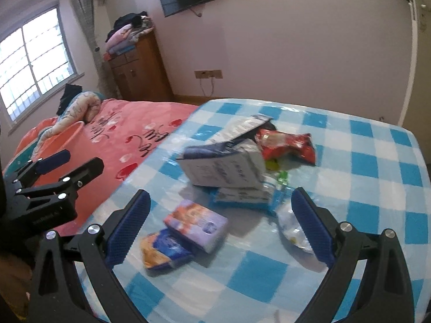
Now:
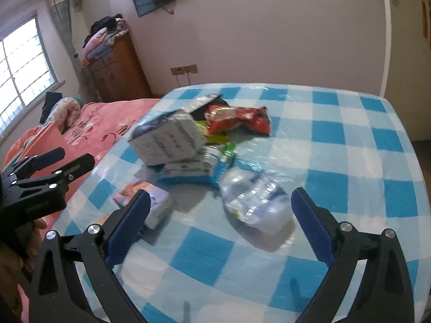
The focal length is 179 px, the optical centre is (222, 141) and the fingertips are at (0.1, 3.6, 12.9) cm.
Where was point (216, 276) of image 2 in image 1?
[271, 294]
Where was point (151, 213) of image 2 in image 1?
[209, 238]
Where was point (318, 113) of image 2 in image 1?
[356, 145]
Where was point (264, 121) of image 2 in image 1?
[311, 150]
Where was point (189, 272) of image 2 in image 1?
[245, 291]
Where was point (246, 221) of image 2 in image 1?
[303, 247]
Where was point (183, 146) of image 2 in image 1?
[247, 176]
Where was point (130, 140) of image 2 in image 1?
[179, 158]
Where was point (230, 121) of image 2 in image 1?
[282, 149]
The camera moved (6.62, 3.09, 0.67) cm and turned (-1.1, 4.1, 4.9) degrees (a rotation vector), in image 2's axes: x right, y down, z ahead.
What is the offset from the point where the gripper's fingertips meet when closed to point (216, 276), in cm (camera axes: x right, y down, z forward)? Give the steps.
In image 1: (271, 294)
Lens distortion: too large to triangulate
Estimated depth ≈ 14.2 cm
Right of the camera ≈ -0.6 cm
Down from the camera ≈ 13.5 cm
From the fingertips = (right, down, depth) − fingertips = (-0.6, 13.5, 14.2) − (0.1, 3.6, 12.9) = (-0.7, 9.9, 1.3) cm
Would closing now pinch that exact spot? no
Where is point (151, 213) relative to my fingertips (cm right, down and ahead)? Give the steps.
In image 1: (209, 238)
Lens distortion: too large to triangulate
Estimated depth ≈ 18.4 cm
Right of the camera ≈ -8.2 cm
Down from the camera ≈ 8.3 cm
From the fingertips = (right, down, depth) − fingertips = (-8.2, 8.3, 18.4) − (0.1, 3.6, 12.9) = (-8.3, 4.7, 5.5) cm
Would closing now pinch that exact spot? no
